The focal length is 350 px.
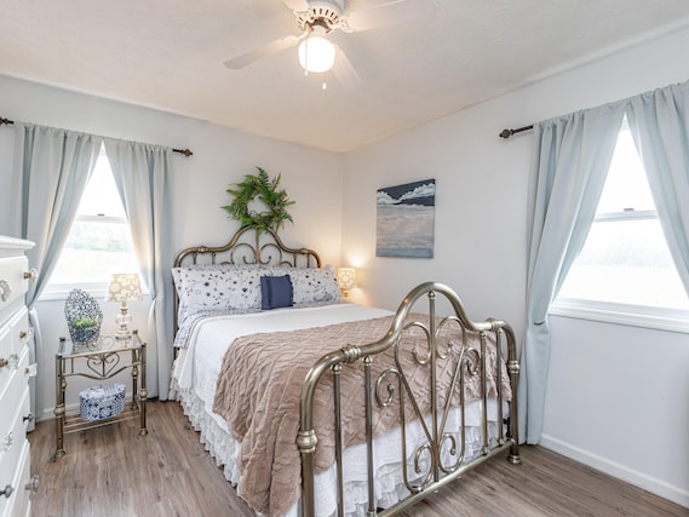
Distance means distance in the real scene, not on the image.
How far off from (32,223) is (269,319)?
1.88m

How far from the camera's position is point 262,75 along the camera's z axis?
2.51 metres

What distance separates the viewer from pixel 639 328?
7.05 feet

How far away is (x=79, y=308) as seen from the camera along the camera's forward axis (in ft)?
8.14

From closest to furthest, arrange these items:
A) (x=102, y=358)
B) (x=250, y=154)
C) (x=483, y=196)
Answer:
(x=102, y=358) < (x=483, y=196) < (x=250, y=154)

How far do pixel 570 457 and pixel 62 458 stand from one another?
3261 mm

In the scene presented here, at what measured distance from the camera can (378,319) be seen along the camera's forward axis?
2656 mm

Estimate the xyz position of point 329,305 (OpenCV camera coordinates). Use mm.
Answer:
(-143, 448, 3335)

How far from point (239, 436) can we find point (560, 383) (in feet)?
6.94

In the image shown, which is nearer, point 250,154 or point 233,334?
point 233,334

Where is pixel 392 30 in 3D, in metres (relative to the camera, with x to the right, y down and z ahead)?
(0.27, -1.30, 2.03)

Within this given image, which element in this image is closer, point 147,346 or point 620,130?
point 620,130

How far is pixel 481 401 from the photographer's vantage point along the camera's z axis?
218cm

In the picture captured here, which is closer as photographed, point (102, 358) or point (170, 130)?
point (102, 358)

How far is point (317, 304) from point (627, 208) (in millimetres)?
2427

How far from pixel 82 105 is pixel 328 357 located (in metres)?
2.95

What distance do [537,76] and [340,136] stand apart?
1889mm

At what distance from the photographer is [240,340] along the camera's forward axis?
79.7 inches

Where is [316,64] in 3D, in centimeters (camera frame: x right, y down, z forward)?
(-15, -100, 181)

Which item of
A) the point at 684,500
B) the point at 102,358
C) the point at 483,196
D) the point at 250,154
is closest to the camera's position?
the point at 684,500

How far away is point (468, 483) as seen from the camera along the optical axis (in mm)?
2051

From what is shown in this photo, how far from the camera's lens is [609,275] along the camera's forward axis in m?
2.34

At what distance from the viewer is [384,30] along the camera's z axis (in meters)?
2.02
